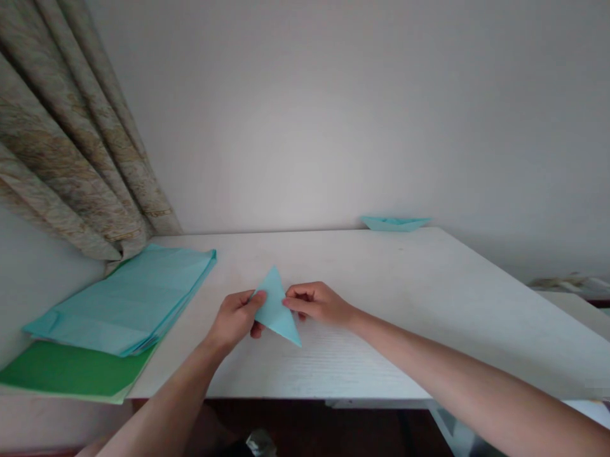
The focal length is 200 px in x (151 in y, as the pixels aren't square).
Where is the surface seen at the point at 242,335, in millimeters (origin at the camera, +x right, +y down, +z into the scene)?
(-85, 191, 264)

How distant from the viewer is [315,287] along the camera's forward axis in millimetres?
326

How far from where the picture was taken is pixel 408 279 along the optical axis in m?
0.452

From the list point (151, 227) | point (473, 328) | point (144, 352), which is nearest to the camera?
point (144, 352)

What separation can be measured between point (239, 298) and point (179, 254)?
293 millimetres

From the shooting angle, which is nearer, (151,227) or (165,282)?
(165,282)

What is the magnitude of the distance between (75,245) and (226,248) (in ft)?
0.992

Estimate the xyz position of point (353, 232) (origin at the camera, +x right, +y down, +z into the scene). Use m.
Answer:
(0.146, 0.016, 0.641)

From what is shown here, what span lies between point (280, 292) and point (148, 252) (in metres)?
0.415

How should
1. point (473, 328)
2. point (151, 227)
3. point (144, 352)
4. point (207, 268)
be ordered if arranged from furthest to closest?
point (151, 227) → point (207, 268) → point (473, 328) → point (144, 352)

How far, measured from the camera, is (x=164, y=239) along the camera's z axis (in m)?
0.560

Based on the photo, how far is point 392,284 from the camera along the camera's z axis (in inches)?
17.35

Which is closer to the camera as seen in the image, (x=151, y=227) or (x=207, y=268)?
(x=207, y=268)

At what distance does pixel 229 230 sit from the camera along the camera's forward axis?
60.0 centimetres

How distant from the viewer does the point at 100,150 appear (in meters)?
0.271

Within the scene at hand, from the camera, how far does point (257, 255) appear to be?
51.0cm

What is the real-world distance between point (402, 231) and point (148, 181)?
0.724m

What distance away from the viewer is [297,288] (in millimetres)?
327

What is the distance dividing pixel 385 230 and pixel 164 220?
0.665 metres

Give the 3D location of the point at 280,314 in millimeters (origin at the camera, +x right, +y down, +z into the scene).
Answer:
(-39, 172, 302)

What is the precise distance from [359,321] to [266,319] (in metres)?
0.132

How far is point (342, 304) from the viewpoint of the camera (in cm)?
30.8
